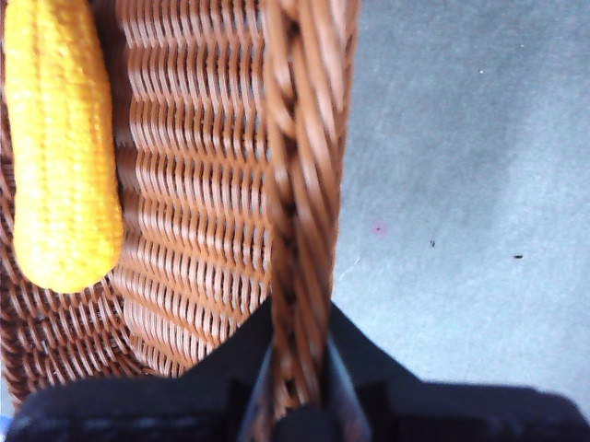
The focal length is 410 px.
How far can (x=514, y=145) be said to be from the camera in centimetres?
26.8

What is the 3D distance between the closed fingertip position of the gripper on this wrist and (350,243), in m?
0.17

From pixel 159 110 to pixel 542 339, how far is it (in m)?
0.28

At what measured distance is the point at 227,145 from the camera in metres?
0.16

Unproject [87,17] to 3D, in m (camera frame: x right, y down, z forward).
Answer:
(-0.094, -0.089, 0.182)

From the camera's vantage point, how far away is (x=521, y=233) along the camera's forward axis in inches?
10.92

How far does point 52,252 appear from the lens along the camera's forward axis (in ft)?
0.60

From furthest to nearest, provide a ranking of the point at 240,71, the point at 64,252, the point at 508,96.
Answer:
1. the point at 508,96
2. the point at 64,252
3. the point at 240,71

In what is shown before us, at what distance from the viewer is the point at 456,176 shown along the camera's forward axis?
279mm

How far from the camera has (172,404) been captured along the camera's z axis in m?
0.05

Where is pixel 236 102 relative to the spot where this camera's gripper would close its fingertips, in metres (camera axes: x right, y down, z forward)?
(-0.025, -0.071, 0.025)

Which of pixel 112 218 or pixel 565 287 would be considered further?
pixel 565 287

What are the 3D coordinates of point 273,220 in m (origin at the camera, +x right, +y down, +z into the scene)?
(-0.007, 0.000, 0.099)

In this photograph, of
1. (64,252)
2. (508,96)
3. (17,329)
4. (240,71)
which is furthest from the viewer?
(508,96)

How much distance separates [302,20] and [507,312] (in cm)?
27.0

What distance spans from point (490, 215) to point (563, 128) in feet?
0.23

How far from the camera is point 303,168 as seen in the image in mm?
90

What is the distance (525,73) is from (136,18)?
22.4 centimetres

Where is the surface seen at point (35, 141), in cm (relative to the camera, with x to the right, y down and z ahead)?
(-11.3, -3.3, 17.7)

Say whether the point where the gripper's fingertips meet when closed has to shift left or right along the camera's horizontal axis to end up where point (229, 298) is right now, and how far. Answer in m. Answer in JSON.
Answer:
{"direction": "left", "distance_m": 0.031}

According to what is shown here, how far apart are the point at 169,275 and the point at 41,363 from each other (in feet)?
0.31

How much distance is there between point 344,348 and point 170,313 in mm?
133

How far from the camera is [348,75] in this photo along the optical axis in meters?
0.09

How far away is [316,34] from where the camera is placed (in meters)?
0.08

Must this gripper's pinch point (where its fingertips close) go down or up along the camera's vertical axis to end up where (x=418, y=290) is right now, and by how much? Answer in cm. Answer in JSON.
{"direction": "down", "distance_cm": 2.5}

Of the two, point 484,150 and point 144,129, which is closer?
point 144,129

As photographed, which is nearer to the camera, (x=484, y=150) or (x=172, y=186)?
(x=172, y=186)
